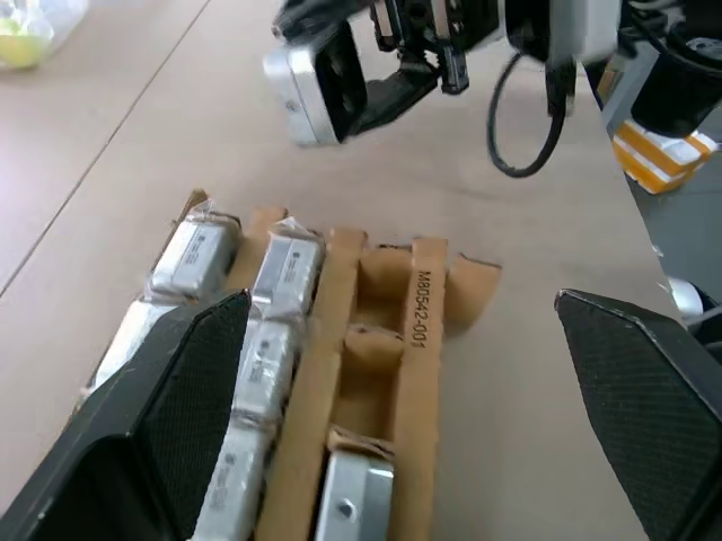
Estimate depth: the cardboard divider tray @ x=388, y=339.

roughly 0.191 meters

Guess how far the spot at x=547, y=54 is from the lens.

roughly 0.186 meters

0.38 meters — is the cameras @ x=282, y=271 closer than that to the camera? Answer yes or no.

yes

